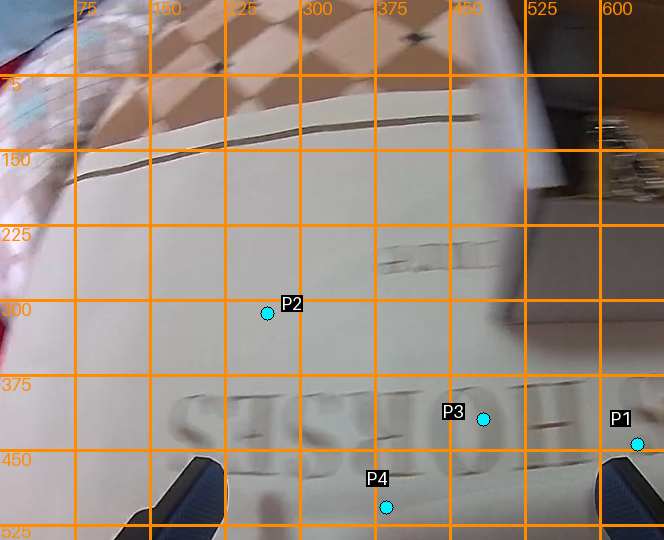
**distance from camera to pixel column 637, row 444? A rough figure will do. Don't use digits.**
eleven centimetres

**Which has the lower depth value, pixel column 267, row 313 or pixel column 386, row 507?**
pixel column 386, row 507

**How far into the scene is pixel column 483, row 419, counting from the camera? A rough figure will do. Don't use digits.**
thirteen centimetres

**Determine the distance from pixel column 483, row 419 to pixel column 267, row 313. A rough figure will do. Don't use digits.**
nine centimetres

